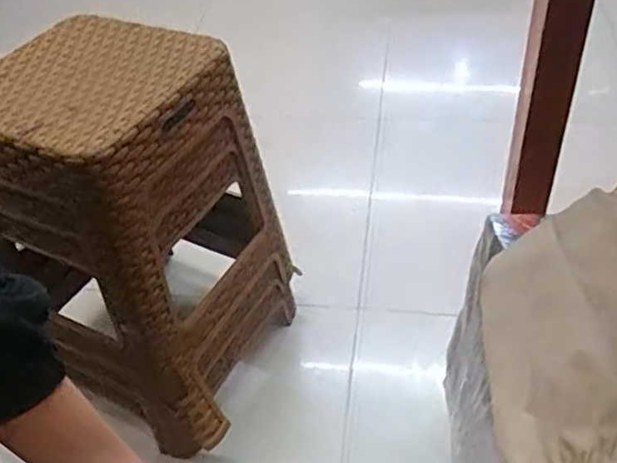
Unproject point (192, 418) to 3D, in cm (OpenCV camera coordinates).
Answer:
(-16.1, 26.0, 92.4)

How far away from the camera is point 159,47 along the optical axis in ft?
2.781

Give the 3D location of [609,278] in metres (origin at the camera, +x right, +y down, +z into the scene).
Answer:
(0.202, 0.031, 0.462)

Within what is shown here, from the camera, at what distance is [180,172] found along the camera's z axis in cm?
80.8

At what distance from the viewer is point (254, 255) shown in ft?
3.424

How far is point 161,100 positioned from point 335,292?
1.869 feet

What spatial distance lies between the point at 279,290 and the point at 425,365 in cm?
28.0

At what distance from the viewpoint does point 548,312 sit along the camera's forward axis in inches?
18.66

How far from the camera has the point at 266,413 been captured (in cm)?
115.5

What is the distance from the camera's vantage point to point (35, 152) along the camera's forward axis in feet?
2.360

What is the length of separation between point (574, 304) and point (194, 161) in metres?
0.512

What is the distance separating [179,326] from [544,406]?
1.898 feet

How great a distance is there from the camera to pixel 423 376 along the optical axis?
1150mm

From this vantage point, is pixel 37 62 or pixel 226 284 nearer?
pixel 37 62

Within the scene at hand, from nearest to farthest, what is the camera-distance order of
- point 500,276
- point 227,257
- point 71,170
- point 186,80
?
point 500,276, point 71,170, point 186,80, point 227,257

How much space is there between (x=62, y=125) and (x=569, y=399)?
57.5 centimetres

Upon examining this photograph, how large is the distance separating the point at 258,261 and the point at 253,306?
81 millimetres

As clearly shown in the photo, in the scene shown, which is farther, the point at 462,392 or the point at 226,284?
the point at 226,284

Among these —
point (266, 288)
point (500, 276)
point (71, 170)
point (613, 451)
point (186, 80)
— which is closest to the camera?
point (613, 451)

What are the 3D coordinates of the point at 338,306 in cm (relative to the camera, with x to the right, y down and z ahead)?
(5.2, 13.3, 119.0)

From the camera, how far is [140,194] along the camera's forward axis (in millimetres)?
750

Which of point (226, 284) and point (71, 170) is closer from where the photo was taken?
point (71, 170)

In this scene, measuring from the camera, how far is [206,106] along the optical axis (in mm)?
823
